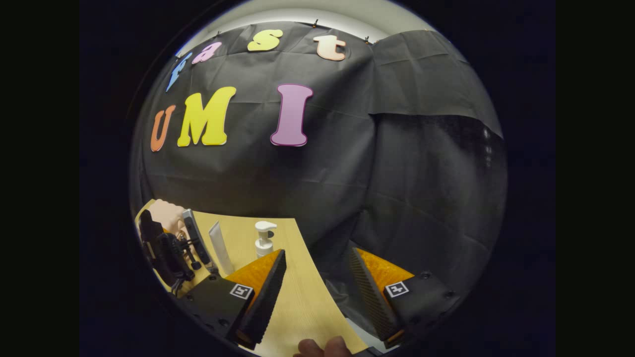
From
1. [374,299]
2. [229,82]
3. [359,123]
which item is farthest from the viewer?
[359,123]

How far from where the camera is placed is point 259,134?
0.669 m

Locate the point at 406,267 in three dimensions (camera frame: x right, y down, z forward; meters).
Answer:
(0.428, 0.395, 0.606)

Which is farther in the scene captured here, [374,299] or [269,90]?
[269,90]

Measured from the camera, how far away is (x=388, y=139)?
728 mm

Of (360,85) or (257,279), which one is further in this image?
(360,85)

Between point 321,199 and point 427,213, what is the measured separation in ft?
1.736

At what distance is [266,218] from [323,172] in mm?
388

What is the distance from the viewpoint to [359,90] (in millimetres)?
732

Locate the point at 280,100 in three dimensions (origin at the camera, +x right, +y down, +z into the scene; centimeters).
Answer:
(-16.7, -49.9, 64.0)

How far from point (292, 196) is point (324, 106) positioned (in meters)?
0.542

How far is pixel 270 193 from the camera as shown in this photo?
30.34 inches

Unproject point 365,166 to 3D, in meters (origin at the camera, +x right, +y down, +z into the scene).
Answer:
(0.276, -0.173, 0.865)

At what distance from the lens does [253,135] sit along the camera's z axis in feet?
2.177

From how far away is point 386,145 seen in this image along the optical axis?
0.745 m

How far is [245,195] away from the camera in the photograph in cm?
74.0

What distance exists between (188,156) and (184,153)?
0.109ft

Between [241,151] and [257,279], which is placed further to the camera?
[241,151]

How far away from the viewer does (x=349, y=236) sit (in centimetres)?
98.5

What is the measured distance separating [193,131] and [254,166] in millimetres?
394

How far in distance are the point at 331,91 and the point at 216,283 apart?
91.0cm

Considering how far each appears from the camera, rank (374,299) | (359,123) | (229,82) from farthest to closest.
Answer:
(359,123)
(229,82)
(374,299)

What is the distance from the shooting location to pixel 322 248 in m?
0.970
